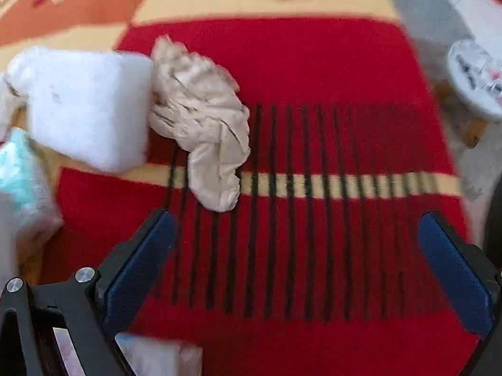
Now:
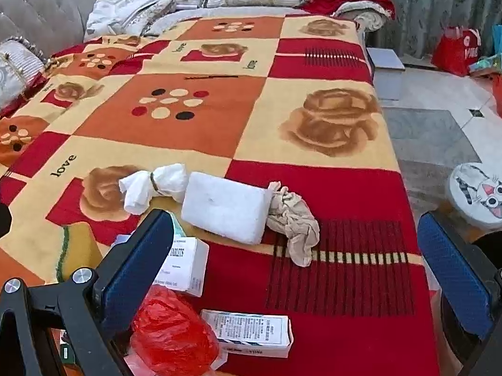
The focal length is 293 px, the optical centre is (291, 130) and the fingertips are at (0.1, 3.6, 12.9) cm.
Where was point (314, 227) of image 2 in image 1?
[234, 125]
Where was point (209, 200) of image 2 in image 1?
[54, 97]
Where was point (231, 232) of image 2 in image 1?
[82, 151]
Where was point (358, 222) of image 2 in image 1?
[335, 110]
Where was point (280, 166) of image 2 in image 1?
[198, 22]
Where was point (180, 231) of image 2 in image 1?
[23, 160]
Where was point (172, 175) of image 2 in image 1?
[28, 67]
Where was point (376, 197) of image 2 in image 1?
[366, 63]
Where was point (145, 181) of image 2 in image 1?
out of view
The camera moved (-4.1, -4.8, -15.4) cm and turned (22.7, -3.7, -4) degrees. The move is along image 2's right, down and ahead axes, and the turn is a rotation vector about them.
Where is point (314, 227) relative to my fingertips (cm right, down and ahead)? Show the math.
Same point in image 1: (234, 125)
Lens distortion: small
Corrected for the turn = (234, 125) rotated by (-22.7, 3.7, 4) degrees = (246, 242)
Parallax in x = 246 - 314 = -68 px
Pixels from centre = 246 - 291 = -45 px
Depth = (focal length * move right - pixels from centre * move ahead) / parallax = (293 * (-4.1) - (-45) * (-15.4)) / (-68) = (-1201.3 - 693) / (-68) = -1894.3 / (-68) = 27.9 cm
Right of the camera ~ 2.3 cm
Down from the camera ~ 9.5 cm
From the fingertips = (right, down, depth) - fingertips = (2.3, 9.5, 27.9) - (0.1, 3.6, 12.9) = (2.2, 5.9, 15.0) cm
Between the fingers? no
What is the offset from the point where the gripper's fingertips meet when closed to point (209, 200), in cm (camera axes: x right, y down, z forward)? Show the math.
Same point in image 1: (54, 97)
Lens distortion: too large to triangulate
Estimated depth ~ 28.4 cm
Right of the camera ~ -8.3 cm
Down from the camera ~ 7.1 cm
From the fingertips = (right, down, depth) - fingertips = (-8.3, 7.1, 28.4) - (0.1, 3.6, 12.9) = (-8.4, 3.5, 15.5) cm
Between the fingers? no
